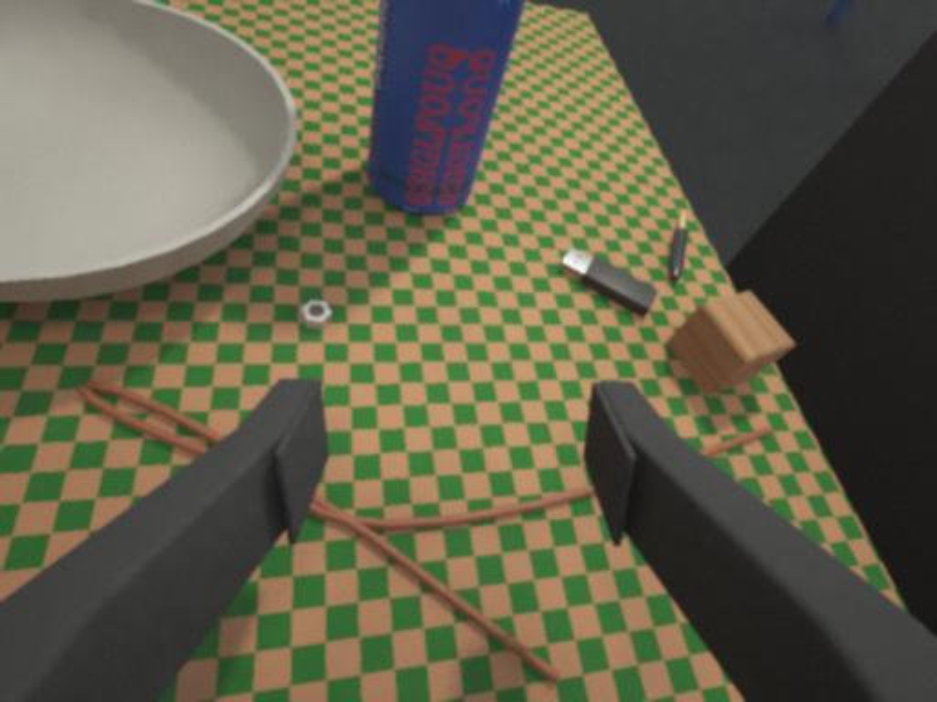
How far must the end effector move forward until its tips are level with the nut in m? 0.082
how much do i slide the jaws over and up or down so they're lined up on the can
In m, please. Count right and up as positive. -0.008, 0.079
how far to the bowl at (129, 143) from the fingertips
In m, please. 0.209
If we only count the gripper's forward direction, how far is the plug at (610, 282) from the fingertips in m? 0.122
Seen from my wrist camera, is the spot at (571, 456) above or below my line, and how far in m? Use signs: + is up. -0.046
